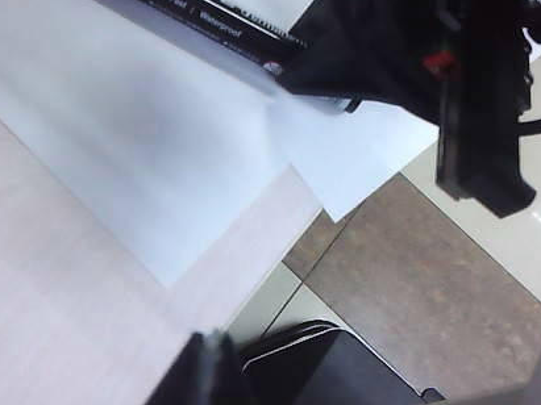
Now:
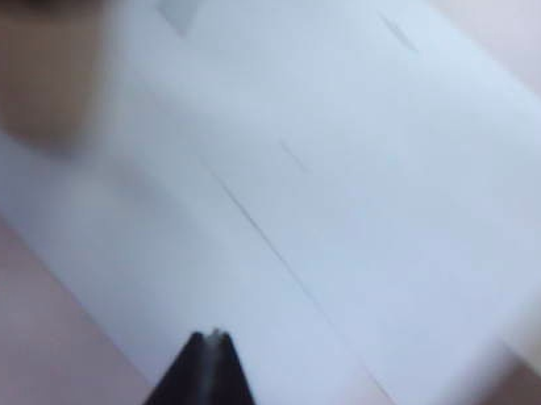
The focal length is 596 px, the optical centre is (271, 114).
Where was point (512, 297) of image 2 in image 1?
hidden
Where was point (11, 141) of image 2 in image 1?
out of view
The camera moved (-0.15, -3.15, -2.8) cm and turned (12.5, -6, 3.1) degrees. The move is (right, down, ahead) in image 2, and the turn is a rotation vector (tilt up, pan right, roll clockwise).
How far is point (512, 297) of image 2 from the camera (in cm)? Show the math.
Same point in image 1: hidden, so can't triangulate
Depth by eye ≈ 28.5 cm
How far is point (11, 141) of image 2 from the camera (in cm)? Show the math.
Same point in image 1: out of view, so can't triangulate
Depth by eye ≈ 27.4 cm
